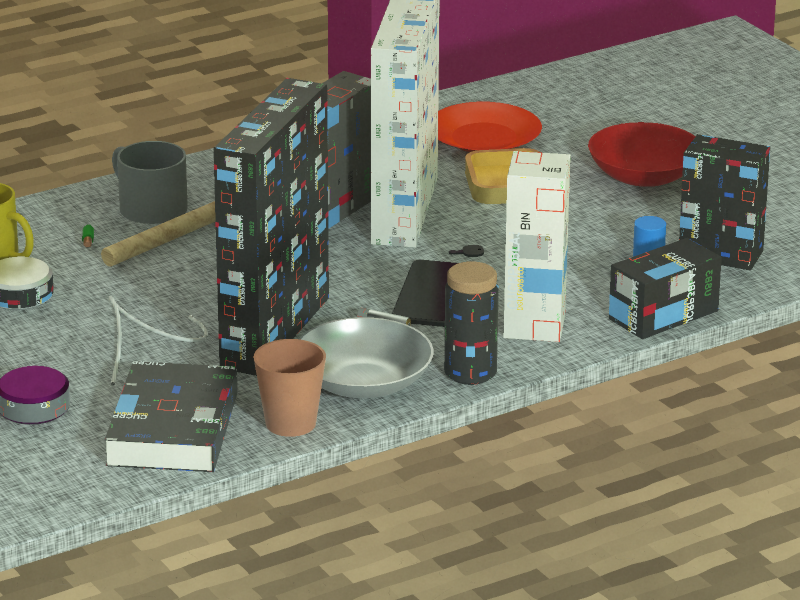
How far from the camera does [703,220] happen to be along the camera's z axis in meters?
3.928

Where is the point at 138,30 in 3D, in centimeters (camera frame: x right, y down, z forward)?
(-53.2, -54.9, 629.6)

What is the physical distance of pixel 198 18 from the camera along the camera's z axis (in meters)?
6.351

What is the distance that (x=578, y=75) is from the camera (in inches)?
175.74

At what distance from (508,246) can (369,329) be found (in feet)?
0.642

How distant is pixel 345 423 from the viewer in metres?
3.598

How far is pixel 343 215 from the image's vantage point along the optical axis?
405.4 centimetres

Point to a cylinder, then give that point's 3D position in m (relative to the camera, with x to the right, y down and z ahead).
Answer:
[648,234], at (0.314, -0.083, 3.913)

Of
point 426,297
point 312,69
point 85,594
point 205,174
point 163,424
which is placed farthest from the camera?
point 312,69

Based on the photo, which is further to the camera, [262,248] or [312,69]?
[312,69]

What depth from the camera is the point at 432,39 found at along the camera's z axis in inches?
157.44

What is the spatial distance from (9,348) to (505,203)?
2.396 feet

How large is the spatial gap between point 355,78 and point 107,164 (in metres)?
1.777

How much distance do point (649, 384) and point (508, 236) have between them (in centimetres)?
137.1

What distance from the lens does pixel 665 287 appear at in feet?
12.348

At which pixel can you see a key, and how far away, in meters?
[469, 251], 3.972 meters

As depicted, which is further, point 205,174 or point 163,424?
point 205,174

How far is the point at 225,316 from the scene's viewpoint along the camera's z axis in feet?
12.046

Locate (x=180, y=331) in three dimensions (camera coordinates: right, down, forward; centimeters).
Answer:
(-26.9, 3.9, 379.0)
